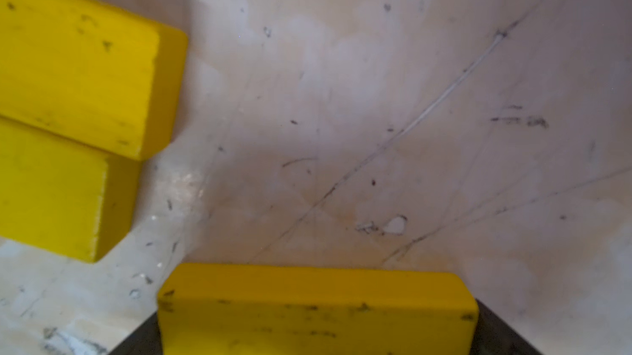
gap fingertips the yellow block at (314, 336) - 0.014 m
